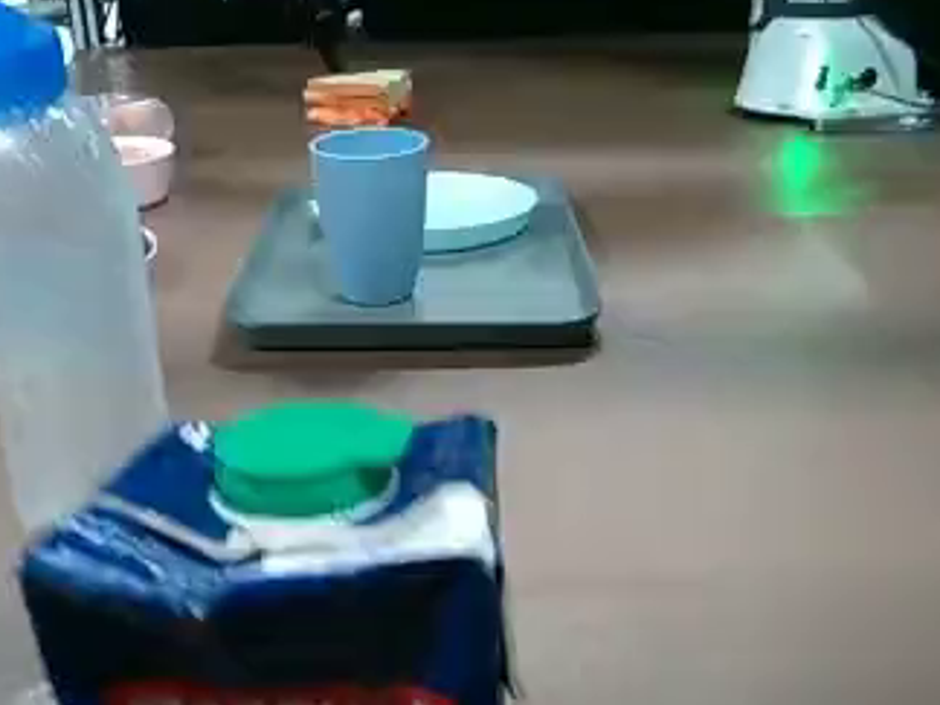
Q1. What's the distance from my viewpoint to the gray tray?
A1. 78.6 cm

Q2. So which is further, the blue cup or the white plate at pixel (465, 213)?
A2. the white plate

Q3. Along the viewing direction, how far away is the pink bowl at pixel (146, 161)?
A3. 101.3 cm

